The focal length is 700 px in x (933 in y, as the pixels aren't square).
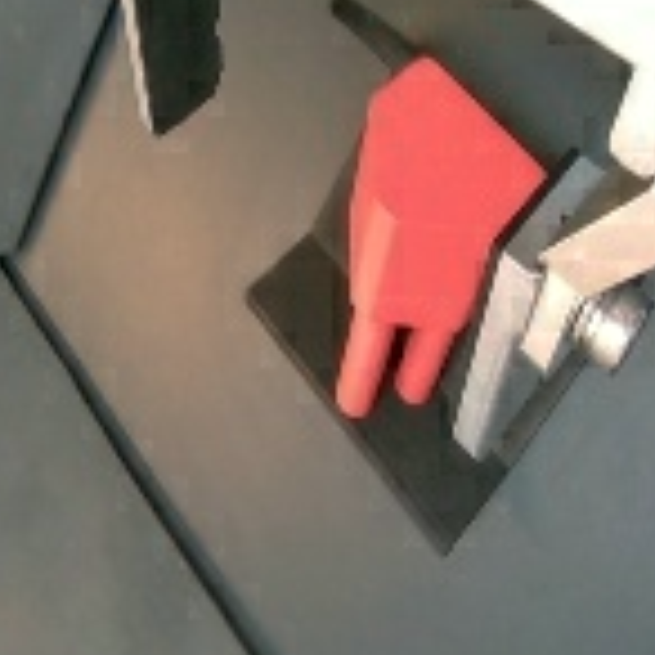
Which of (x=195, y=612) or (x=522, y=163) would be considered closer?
(x=522, y=163)

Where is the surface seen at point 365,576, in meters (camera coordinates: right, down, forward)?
(0.018, 0.089, 0.331)

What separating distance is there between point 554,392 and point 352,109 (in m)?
0.13

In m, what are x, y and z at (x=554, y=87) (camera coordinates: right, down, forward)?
(0.089, -0.071, 0.283)

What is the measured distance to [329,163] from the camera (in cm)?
32.8

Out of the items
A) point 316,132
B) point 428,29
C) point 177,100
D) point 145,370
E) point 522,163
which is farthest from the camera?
point 145,370

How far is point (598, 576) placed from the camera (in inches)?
11.20

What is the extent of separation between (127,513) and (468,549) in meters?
0.18

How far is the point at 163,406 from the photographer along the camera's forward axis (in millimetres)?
382

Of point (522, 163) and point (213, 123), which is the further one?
point (213, 123)

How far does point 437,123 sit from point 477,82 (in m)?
0.08

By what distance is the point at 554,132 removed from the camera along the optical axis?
28.4 cm

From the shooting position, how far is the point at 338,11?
0.24 metres

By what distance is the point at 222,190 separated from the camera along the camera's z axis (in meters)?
0.36

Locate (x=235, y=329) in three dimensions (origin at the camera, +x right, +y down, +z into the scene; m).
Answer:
(-0.047, 0.001, 0.357)

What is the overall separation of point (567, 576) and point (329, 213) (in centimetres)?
15.5

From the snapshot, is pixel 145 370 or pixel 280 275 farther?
pixel 145 370

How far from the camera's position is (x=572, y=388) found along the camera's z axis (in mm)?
286

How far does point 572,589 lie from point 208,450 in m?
0.18

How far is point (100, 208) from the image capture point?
1.297 feet

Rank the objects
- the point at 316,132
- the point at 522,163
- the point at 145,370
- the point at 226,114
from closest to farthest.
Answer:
the point at 522,163, the point at 316,132, the point at 226,114, the point at 145,370

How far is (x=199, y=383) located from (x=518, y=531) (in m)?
0.17

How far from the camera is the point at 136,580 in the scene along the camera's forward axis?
36.3cm
